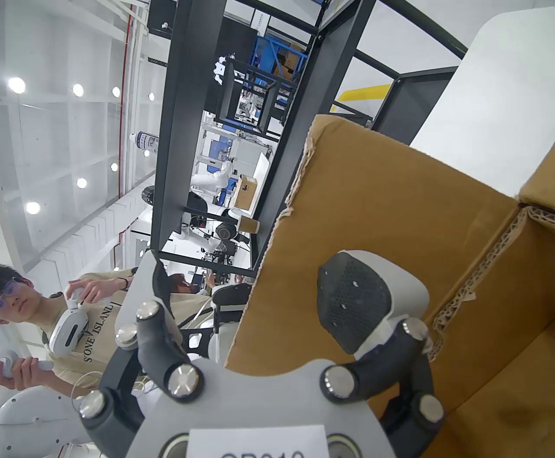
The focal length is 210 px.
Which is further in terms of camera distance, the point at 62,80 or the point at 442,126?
the point at 62,80

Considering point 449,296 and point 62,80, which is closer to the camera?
point 449,296

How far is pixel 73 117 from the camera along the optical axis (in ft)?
11.171

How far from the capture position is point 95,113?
3847 mm

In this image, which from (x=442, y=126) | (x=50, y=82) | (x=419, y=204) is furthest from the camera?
(x=50, y=82)

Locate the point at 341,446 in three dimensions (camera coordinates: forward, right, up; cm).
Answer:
(4.5, 1.7, -5.2)

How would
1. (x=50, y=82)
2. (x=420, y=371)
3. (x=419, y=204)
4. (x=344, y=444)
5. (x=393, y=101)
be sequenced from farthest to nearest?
(x=50, y=82)
(x=393, y=101)
(x=419, y=204)
(x=420, y=371)
(x=344, y=444)

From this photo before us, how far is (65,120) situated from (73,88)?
1.869 ft

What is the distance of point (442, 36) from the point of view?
41.4cm

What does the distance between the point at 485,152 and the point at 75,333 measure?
3.481ft

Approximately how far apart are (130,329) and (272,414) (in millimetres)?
58

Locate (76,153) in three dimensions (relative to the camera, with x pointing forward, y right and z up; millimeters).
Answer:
(3665, -3573, 1326)

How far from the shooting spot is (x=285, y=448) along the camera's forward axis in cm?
4.3

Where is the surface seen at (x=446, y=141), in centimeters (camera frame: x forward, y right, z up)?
(32.0, 28.6, 13.7)

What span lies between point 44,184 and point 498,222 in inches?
193.02

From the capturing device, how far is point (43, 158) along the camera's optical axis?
3082 millimetres

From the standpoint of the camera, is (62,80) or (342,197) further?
(62,80)

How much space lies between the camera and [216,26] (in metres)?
0.511

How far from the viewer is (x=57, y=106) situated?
3.090 m

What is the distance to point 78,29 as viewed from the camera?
2.967 meters

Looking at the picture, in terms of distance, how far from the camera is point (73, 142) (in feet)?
11.639

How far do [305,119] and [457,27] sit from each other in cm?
124.7

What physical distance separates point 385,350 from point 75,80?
17.433 ft
